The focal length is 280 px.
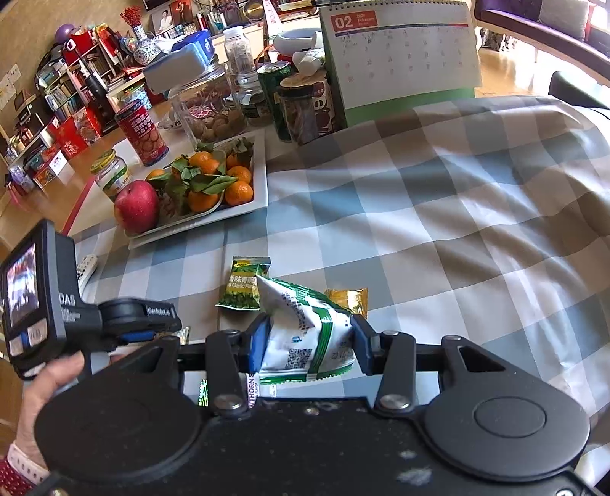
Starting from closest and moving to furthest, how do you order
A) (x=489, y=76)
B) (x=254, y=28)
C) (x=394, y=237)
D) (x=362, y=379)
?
(x=362, y=379) → (x=394, y=237) → (x=489, y=76) → (x=254, y=28)

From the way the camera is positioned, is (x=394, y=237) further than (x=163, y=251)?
No

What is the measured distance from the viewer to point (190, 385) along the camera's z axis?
0.258 m

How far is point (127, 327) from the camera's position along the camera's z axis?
17.4 cm

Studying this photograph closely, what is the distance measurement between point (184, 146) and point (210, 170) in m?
0.291

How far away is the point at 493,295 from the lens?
0.249m

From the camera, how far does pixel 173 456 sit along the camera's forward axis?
3.6cm

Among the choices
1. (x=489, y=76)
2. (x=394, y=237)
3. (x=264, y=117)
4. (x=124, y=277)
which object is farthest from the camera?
(x=489, y=76)

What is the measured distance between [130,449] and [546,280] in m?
0.359

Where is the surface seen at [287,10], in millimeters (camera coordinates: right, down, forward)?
(-204, -1913, 1649)

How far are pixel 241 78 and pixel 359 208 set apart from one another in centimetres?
37.0

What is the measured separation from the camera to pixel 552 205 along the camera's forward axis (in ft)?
0.919

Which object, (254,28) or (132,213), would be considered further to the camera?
(254,28)

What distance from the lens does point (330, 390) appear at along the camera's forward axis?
0.773 feet

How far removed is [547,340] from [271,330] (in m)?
0.273

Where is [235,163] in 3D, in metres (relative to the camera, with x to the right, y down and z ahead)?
(-0.122, -0.138, 0.421)

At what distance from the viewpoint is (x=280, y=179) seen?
416 millimetres

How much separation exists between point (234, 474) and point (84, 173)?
2.452 metres

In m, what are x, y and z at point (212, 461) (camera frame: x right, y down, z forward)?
(-0.018, 0.038, 0.038)

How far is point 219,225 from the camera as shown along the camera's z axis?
387 mm

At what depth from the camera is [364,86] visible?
350 millimetres

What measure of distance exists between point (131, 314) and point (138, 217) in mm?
221
